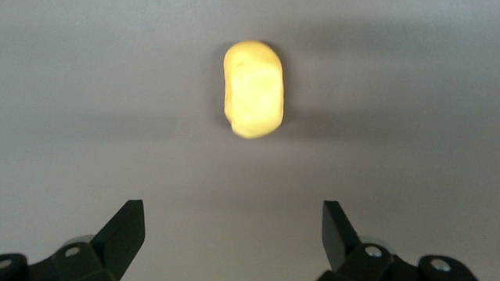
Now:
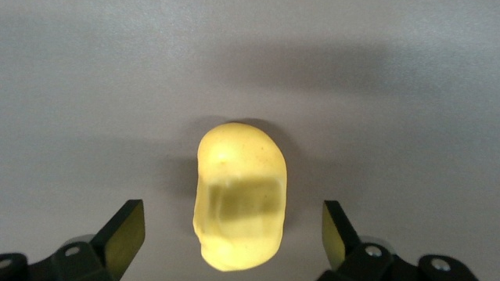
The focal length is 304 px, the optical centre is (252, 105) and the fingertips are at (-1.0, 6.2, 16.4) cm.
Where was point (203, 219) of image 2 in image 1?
[230, 101]
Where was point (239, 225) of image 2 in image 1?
[254, 104]
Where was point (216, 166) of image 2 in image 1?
[237, 66]
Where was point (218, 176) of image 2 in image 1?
[239, 72]
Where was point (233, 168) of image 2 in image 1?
[250, 67]
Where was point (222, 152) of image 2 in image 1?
[240, 56]
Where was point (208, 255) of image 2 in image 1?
[236, 125]
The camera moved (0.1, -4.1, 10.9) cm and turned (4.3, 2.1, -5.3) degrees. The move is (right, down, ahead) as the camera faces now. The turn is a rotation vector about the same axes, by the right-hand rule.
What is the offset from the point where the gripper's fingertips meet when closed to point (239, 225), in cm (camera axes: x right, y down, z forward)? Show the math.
Same point in image 1: (254, 104)
Lens distortion: small
Corrected for the turn = (254, 104) rotated by (-4.3, -2.1, 5.3) degrees = (242, 127)
Parallax in y = 127 - 225 = -98 px
Pixels from centre = 127 - 105 = 22 px
Depth = (focal length * move down - pixels from centre * move ahead) / parallax = (304 * (-4.1) - 22 * 10.9) / (-98) = (-1246.4 - 239.8) / (-98) = -1486.2 / (-98) = 15.2 cm
Right of the camera = (x - centre x) * depth / focal length = (239 - 252) * 15.2 / 304 = -0.7 cm
Down from the camera = (y - centre y) * depth / focal length = (225 - 105) * 15.2 / 304 = 6.0 cm
From the fingertips = (right, down, depth) - fingertips = (-0.7, 6.0, 15.2) - (-1.0, 6.2, 16.4) = (0.3, -0.2, -1.2) cm
Is that point where the fingertips would close? yes
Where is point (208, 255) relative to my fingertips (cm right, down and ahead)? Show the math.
Same point in image 1: (236, 125)
Lens distortion: small
Corrected for the turn = (236, 125) rotated by (-4.3, -2.1, 5.3) degrees = (222, 146)
Parallax in y = 146 - 255 = -109 px
Pixels from centre = 146 - 105 = 41 px
Depth = (focal length * move down - pixels from centre * move ahead) / parallax = (304 * (-4.1) - 41 * 10.9) / (-109) = (-1246.4 - 446.9) / (-109) = -1693.3 / (-109) = 15.5 cm
Right of the camera = (x - centre x) * depth / focal length = (208 - 252) * 15.5 / 304 = -2.2 cm
Down from the camera = (y - centre y) * depth / focal length = (255 - 105) * 15.5 / 304 = 7.6 cm
From the fingertips = (right, down, depth) - fingertips = (-2.2, 7.6, 15.5) - (-1.0, 6.2, 16.4) = (-1.2, 1.4, -0.9) cm
Is that point where the fingertips would close? maybe
